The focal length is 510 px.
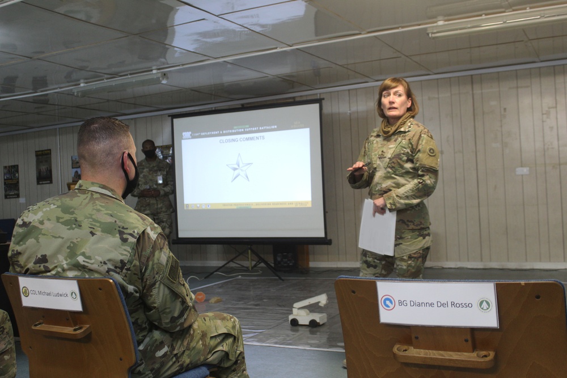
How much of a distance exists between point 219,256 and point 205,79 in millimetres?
2663

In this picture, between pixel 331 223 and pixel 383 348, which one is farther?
pixel 331 223

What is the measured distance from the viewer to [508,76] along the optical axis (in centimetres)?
561

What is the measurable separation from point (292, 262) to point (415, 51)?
9.42 ft

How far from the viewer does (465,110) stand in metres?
5.80

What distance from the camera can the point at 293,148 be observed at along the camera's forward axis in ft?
19.0

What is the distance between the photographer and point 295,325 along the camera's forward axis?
3.63 m

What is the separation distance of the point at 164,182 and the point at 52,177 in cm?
285

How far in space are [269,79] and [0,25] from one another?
2878 mm

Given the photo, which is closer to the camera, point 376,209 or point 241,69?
point 376,209

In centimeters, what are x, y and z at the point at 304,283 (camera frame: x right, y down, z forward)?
(23, 101, 546)

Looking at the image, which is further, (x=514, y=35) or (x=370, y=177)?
(x=514, y=35)

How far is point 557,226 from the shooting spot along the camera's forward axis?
5.45 metres

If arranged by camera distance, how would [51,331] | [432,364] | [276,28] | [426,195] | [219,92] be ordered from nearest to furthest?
[432,364]
[51,331]
[426,195]
[276,28]
[219,92]

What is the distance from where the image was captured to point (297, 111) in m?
5.75

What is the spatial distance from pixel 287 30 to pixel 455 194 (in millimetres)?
2953

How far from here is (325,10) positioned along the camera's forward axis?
360 centimetres

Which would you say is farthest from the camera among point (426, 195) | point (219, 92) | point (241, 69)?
point (219, 92)

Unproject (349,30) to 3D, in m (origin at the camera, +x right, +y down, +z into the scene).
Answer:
(0.54, -1.28, 4.12)

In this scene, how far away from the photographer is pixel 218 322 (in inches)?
64.8

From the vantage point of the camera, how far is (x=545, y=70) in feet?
18.0

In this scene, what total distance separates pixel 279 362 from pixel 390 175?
1.22m

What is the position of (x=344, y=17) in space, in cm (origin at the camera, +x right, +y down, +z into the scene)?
(45, -127, 376)
